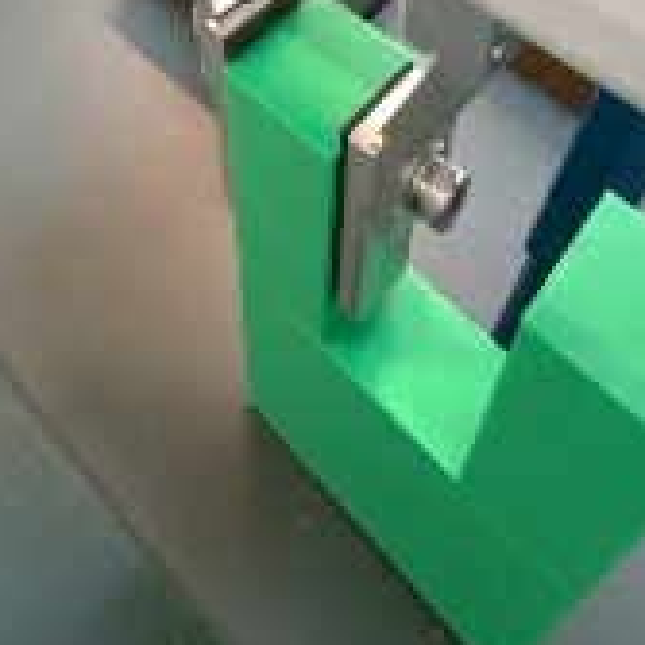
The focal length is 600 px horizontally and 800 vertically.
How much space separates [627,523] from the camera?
0.105 meters

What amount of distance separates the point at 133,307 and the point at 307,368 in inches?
3.30

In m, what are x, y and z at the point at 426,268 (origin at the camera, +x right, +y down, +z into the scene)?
(0.040, -0.015, 0.236)

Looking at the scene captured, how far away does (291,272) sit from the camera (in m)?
0.145

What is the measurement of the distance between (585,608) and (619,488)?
0.331 ft

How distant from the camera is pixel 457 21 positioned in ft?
0.312

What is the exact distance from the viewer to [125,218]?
23.1cm

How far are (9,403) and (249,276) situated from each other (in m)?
0.084

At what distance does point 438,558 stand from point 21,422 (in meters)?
0.126

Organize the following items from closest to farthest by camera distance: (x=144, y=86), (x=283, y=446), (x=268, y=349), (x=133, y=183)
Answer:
(x=268, y=349)
(x=283, y=446)
(x=133, y=183)
(x=144, y=86)

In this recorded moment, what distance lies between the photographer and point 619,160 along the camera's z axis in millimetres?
149

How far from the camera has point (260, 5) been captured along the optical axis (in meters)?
0.131

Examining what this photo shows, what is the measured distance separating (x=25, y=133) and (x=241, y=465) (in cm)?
14.5

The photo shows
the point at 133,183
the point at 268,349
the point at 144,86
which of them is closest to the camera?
the point at 268,349

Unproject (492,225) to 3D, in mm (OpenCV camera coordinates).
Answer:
(68, -29, 248)

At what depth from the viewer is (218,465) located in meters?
0.193

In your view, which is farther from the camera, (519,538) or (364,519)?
(364,519)

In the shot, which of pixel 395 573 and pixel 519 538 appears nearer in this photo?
pixel 519 538

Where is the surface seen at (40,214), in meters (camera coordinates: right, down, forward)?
(-0.110, -0.032, 0.228)

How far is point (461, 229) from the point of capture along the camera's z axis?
0.805 ft

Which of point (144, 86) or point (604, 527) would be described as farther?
point (144, 86)

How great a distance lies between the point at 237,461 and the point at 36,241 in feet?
0.339

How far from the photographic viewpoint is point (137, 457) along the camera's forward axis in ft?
0.628
